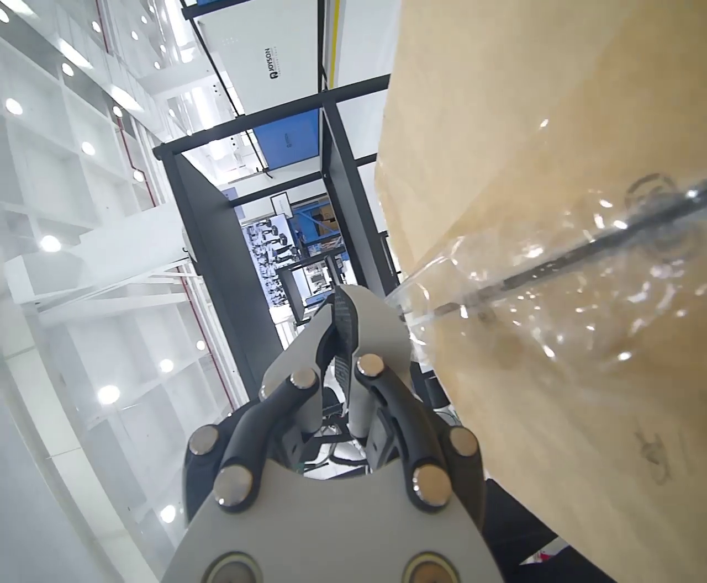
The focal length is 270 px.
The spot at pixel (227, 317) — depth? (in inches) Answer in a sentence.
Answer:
The spot at pixel (227, 317) appears at a camera distance of 21.1 in.
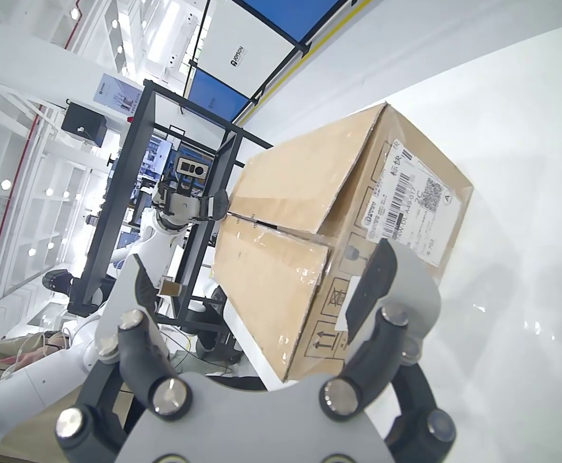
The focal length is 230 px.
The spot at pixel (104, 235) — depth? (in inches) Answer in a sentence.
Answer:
The spot at pixel (104, 235) appears at a camera distance of 28.2 in.
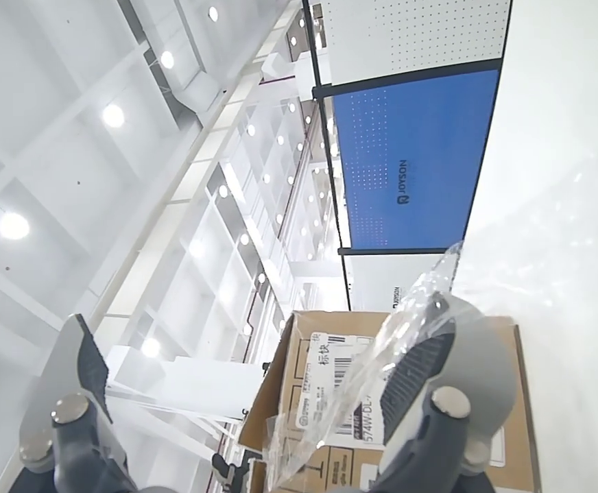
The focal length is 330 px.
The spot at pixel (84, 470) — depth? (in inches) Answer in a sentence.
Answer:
The spot at pixel (84, 470) appears at a camera distance of 2.4 in.
